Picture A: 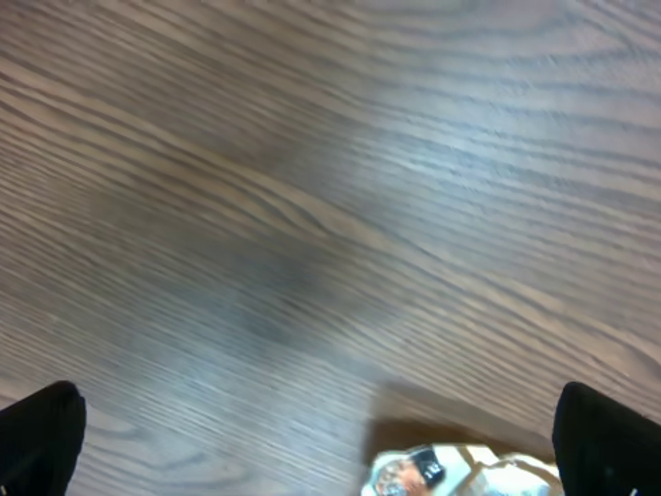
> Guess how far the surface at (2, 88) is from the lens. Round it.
Around 21 cm
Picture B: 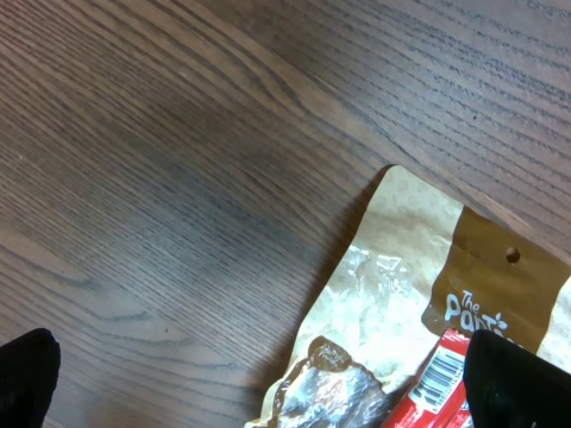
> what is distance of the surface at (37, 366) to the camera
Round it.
Around 8 cm
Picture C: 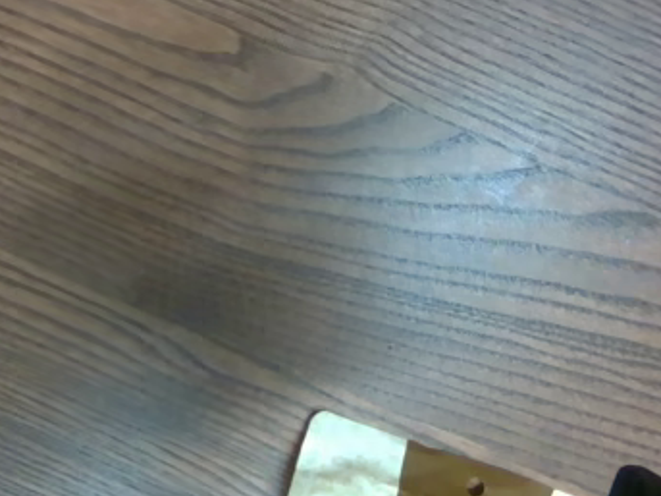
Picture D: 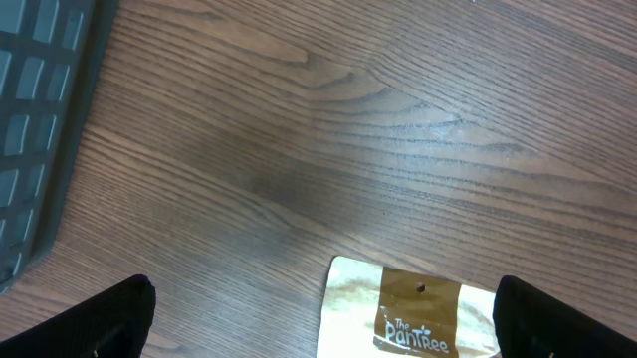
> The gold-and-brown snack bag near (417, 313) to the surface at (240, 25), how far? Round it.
Around 28 cm
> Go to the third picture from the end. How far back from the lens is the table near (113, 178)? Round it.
Around 20 cm
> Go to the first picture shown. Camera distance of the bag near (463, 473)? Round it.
Around 26 cm
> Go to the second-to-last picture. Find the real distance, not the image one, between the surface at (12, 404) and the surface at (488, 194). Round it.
Around 23 cm
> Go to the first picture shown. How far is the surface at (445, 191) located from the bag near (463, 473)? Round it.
Around 16 cm
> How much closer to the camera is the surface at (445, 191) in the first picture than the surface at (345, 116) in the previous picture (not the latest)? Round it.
4 cm
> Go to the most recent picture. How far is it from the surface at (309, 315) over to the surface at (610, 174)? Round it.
Around 28 cm
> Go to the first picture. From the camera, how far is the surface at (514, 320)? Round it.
Around 24 cm
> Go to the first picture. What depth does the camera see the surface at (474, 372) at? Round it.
Around 24 cm
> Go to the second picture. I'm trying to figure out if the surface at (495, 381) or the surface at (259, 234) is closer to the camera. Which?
The surface at (495, 381)
